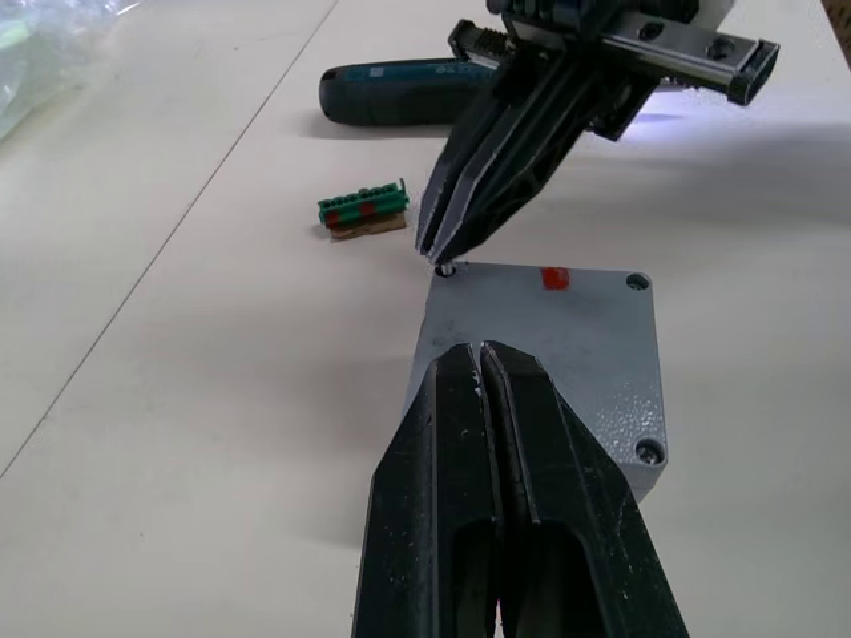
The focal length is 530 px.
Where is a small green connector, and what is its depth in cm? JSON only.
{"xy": [386, 200], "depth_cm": 28.9}
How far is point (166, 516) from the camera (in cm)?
20.6
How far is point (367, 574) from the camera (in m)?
0.05
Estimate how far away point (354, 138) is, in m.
0.35
